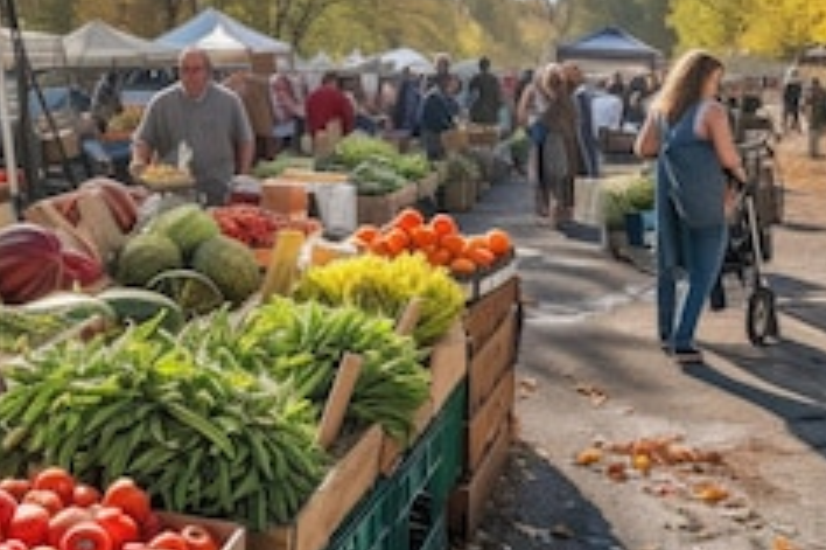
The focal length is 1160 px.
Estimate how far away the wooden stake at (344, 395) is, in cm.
334.2
